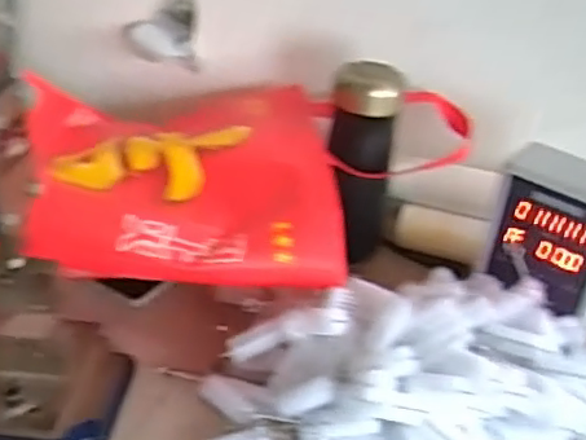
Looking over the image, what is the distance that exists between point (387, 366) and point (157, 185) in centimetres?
29.5

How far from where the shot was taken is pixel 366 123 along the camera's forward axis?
0.728 metres

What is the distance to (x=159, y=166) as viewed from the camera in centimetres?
73.1

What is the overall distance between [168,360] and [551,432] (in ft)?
1.109

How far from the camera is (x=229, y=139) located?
0.739 meters

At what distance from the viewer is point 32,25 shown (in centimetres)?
90.3

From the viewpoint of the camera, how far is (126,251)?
0.604 metres

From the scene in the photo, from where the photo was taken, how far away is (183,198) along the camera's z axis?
2.284ft

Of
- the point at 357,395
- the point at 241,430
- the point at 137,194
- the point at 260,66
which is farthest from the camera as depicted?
the point at 260,66

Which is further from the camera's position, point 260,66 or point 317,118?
point 260,66

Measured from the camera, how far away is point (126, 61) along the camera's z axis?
90.4cm

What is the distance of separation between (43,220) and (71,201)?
1.21 inches

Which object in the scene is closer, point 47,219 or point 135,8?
point 47,219

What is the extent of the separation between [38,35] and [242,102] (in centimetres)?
26.0

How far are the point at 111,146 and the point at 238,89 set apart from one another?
0.196m

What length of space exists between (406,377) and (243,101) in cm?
44.0

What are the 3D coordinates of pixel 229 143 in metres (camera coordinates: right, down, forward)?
(-0.061, -0.074, 0.733)

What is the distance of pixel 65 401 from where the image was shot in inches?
22.07

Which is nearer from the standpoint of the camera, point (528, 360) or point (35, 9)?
point (528, 360)

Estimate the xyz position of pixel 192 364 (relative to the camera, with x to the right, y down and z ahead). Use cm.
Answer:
(-9.3, 13.3, 69.7)

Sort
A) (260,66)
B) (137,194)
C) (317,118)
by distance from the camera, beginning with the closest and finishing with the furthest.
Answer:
(137,194) → (317,118) → (260,66)

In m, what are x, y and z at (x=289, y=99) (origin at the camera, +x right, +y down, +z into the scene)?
(-0.004, -0.134, 0.837)

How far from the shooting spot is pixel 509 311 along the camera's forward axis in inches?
23.42
